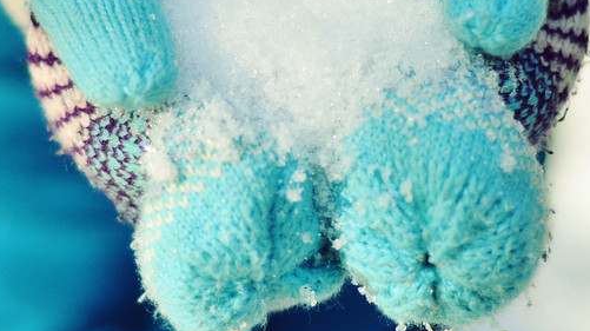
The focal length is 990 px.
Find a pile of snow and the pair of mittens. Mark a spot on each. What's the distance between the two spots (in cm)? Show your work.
Pile of snow: at (303, 25), depth ≈ 34.8 cm
Pair of mittens: at (411, 146), depth ≈ 31.8 cm
Offset in the image plane ≈ 5.4 cm
Depth offset = 34.8 − 31.8 = 3.0 cm
Distance = √(offset in the image plane² + depth offset²) = √(5.4² + 3.0²) = 6.2 cm
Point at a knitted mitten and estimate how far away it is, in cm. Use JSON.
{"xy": [123, 47], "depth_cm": 32.0}
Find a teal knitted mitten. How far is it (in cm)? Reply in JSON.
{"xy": [481, 116], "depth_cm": 32.2}
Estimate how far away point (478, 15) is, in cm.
32.6
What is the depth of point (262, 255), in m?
0.31
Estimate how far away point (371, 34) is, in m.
0.34
